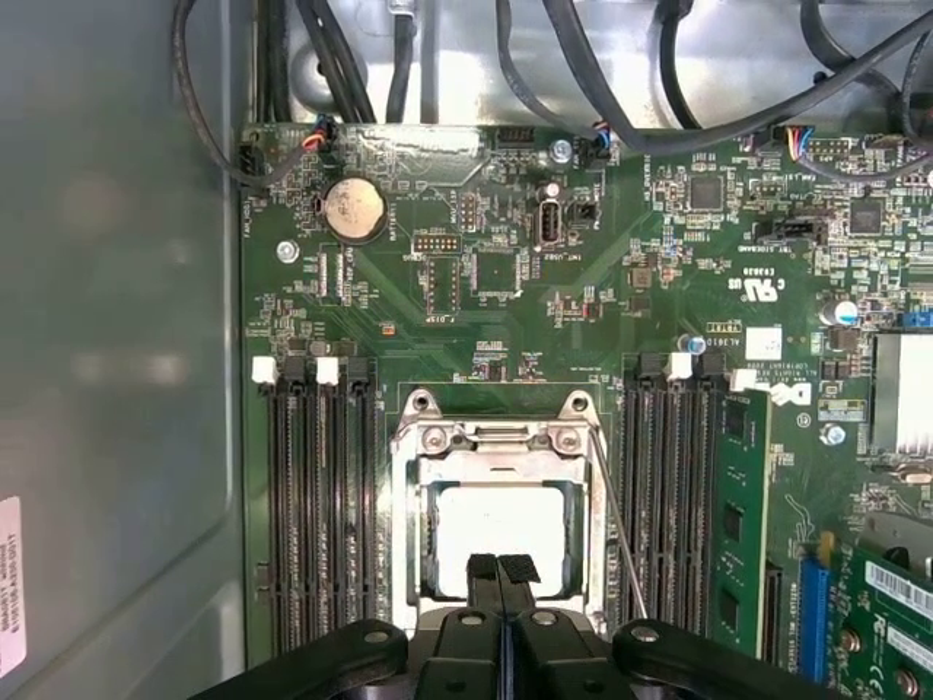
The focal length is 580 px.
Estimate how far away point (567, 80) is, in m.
0.215
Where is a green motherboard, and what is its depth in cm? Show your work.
Position in the image: (493, 270)
Endpoints: (243, 391), (874, 411)
Apparent span = sqrt((874 - 243)^2 + (411 - 391)^2) = 631 px
Physical span: about 22.9 cm
Depth = focal length * physical span / apparent span = 580 * 22.9 / 631 = 21.0 cm
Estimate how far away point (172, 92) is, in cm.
15.6
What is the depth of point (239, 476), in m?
0.204
